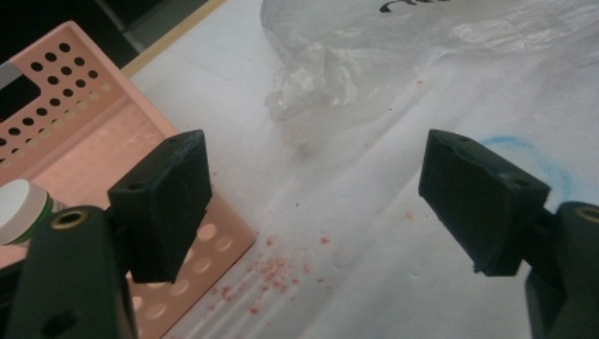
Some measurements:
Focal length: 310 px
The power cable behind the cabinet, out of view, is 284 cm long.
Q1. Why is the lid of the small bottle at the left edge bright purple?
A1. It isn't purple; the lid is white.

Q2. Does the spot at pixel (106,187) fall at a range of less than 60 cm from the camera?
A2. yep

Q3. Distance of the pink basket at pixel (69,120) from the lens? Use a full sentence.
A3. The camera is separated from the pink basket at pixel (69,120) by 31.1 cm.

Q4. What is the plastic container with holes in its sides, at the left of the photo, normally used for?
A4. It is normally used for holding and organising small items.

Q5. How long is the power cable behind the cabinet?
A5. The power cable behind the cabinet is 284 cm long.

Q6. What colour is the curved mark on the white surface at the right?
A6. The curved mark is blue.

